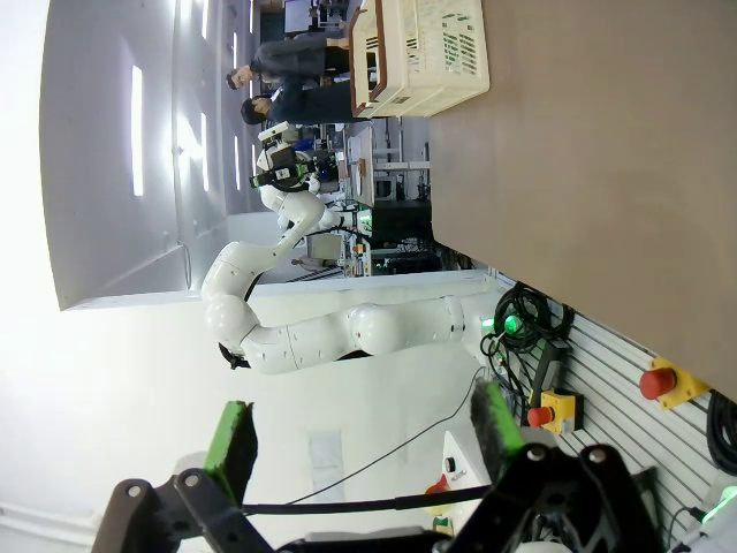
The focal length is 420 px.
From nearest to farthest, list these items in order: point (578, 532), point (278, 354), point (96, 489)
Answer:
1. point (578, 532)
2. point (278, 354)
3. point (96, 489)

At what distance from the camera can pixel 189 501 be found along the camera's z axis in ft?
0.314

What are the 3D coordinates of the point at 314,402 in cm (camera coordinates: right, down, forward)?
(-12.2, 31.5, 110.7)

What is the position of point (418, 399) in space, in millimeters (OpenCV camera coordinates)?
(164, 312, 1130)

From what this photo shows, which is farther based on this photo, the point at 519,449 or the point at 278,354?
the point at 278,354

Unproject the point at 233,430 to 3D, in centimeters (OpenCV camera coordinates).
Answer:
(-4.3, 4.9, 13.3)

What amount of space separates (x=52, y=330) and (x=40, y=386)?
0.213 metres

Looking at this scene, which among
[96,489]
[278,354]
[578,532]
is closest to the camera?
[578,532]

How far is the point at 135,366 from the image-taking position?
3.507 ft

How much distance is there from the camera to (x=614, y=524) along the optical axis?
0.077 meters

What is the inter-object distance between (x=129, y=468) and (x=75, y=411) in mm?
251

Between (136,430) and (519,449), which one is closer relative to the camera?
(519,449)

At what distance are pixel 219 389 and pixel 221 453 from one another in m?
1.049

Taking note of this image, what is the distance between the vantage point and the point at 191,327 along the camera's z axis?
106.2cm

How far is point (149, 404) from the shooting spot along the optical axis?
1.081 metres

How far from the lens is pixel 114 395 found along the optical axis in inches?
42.28

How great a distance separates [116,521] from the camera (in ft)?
0.277

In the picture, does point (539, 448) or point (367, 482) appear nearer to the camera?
point (539, 448)

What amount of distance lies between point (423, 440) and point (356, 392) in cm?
25.1

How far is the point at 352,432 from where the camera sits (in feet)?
3.696

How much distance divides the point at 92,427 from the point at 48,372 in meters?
0.232

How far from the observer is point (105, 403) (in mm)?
1075

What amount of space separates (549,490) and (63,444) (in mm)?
1512
